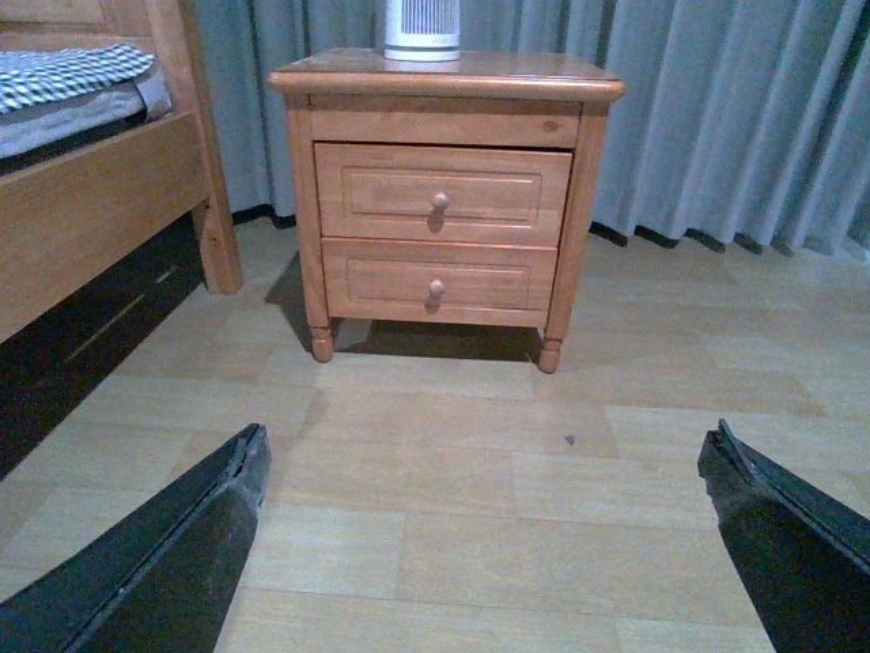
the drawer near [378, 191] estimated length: 36.4 cm
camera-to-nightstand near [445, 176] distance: 78.4 cm
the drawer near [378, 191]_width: 13.5 cm
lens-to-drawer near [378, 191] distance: 79.7 cm
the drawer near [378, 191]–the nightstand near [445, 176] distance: 10.0 cm
